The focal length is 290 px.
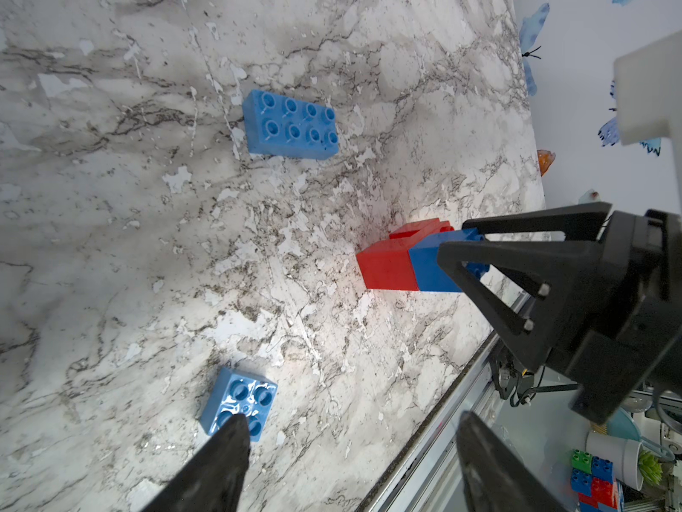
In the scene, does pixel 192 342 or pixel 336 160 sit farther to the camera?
pixel 336 160

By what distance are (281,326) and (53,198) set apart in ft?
0.447

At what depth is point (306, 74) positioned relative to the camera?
230mm

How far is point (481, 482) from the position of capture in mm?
64

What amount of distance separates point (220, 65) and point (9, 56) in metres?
0.095

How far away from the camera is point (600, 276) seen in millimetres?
112

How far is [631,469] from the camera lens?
1.873 ft

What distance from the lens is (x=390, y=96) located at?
0.959 feet

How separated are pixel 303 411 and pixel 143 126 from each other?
20.2 centimetres

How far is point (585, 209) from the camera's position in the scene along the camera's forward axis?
0.154 meters

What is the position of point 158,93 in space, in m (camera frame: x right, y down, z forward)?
(-0.104, -0.086, 0.167)

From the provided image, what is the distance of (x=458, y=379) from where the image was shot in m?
0.344

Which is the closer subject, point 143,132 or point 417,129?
point 143,132

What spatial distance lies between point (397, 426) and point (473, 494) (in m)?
0.236

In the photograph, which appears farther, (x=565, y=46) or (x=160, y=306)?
(x=565, y=46)

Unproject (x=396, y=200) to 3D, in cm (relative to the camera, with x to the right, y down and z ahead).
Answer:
(5.7, -5.2, 29.2)

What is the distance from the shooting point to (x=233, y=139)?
192 millimetres

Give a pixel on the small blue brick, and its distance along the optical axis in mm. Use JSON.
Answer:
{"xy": [241, 400], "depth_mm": 164}
